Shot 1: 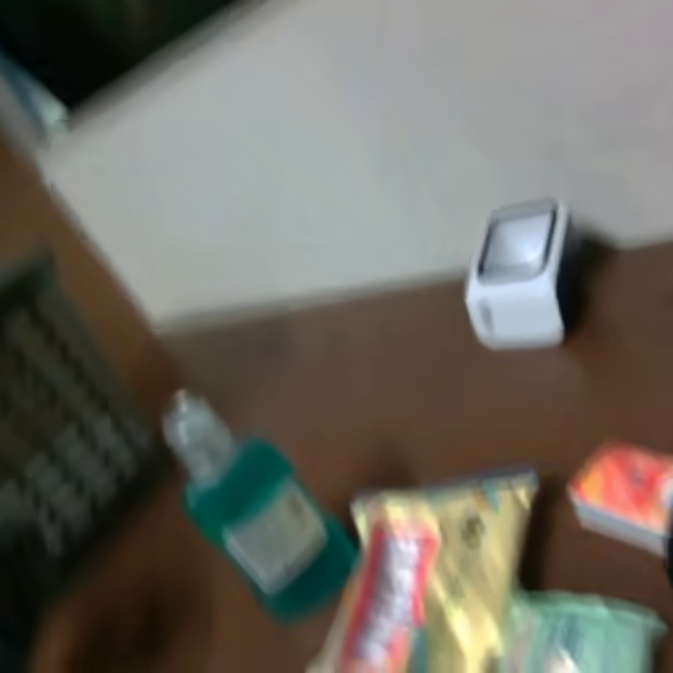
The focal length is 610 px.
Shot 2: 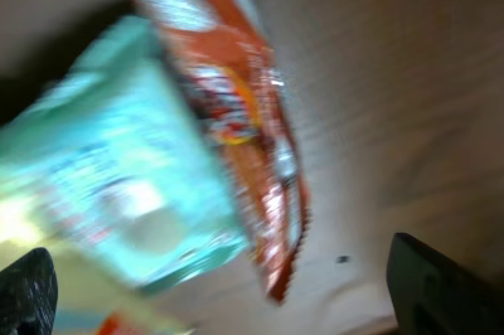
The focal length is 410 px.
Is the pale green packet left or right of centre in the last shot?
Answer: left
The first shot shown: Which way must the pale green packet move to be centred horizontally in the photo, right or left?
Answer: left
